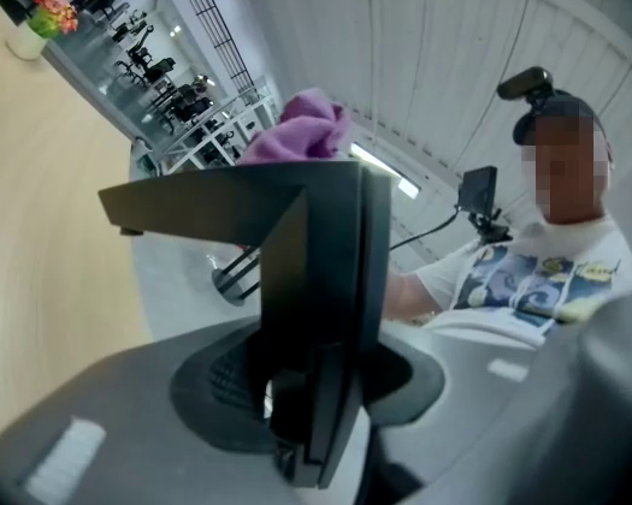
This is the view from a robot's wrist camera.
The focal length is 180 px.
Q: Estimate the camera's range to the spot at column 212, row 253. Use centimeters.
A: 221.7 cm
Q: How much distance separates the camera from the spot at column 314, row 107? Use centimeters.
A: 10.8 cm
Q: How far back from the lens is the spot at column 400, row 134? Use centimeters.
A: 184.3 cm
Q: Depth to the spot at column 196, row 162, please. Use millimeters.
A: 1858 mm
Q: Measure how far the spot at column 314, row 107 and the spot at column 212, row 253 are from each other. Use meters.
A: 2.524 m
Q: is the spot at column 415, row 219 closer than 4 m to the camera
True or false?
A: true
